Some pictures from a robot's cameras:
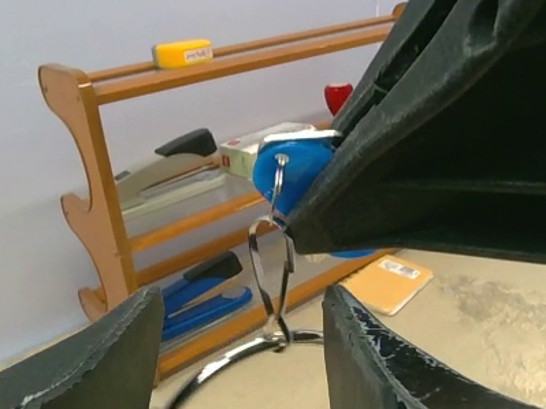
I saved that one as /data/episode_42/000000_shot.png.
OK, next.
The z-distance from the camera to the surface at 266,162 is 5.0 in.
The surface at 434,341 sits 21.6 in from the camera.
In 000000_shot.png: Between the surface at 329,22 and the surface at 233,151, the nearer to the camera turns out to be the surface at 233,151.
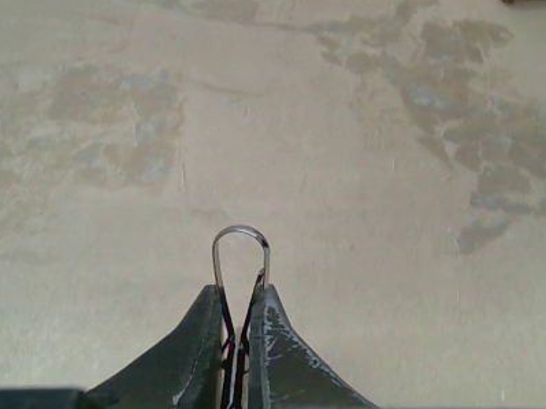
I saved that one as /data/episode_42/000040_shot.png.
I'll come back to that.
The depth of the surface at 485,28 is 13.4 in.
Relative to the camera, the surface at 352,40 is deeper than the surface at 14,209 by 3.0 in.
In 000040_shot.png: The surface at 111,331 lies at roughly 8.9 in from the camera.
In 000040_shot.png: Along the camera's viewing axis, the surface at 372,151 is 11.2 in out.
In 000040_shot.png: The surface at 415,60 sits 12.7 in from the camera.
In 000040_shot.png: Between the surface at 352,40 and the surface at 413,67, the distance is 1.6 in.
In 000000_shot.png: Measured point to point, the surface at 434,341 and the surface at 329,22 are 19.0 in apart.
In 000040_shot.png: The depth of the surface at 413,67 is 12.5 in.
